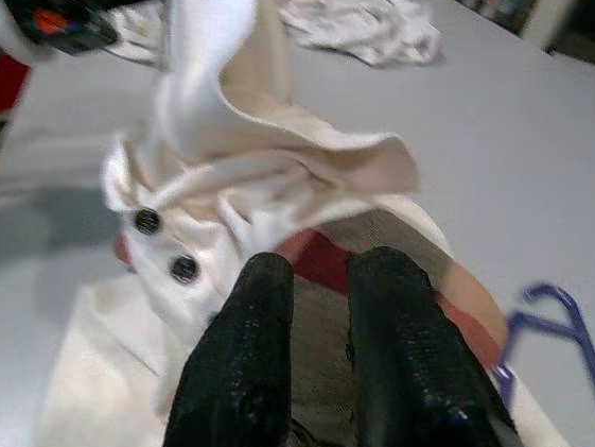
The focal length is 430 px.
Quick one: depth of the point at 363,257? 0.100 meters
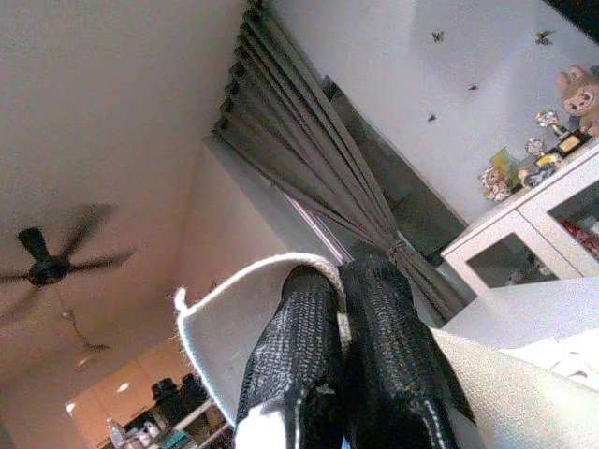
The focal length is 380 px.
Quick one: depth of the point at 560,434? 0.091 meters
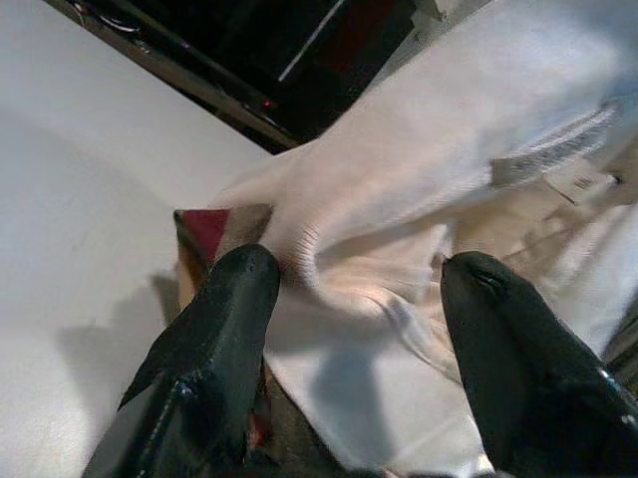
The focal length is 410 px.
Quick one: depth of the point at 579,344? 0.067 meters
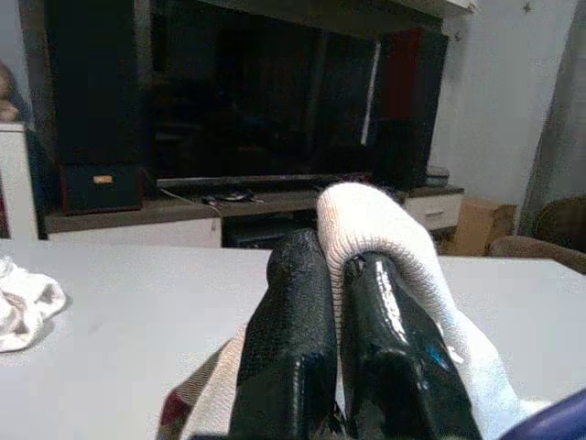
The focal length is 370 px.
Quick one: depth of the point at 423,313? 0.072 meters
